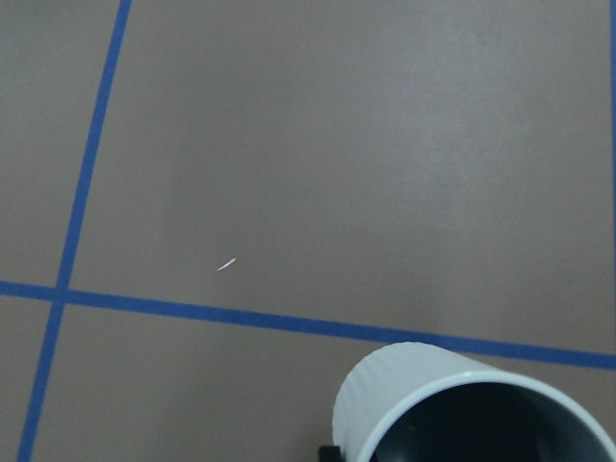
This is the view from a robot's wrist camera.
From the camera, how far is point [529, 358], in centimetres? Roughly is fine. 30 centimeters or so.
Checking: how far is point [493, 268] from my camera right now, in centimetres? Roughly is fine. It's 31 centimeters away.
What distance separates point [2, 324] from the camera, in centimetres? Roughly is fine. Maybe 32 centimeters.
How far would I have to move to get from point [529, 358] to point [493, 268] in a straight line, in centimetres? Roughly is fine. I'd say 6 centimeters.
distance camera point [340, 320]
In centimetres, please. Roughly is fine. Depth: 31 centimeters.
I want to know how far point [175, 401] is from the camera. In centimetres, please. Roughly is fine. Its depth is about 30 centimeters.
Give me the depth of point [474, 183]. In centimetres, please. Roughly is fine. The camera is 32 centimeters from point [474, 183].
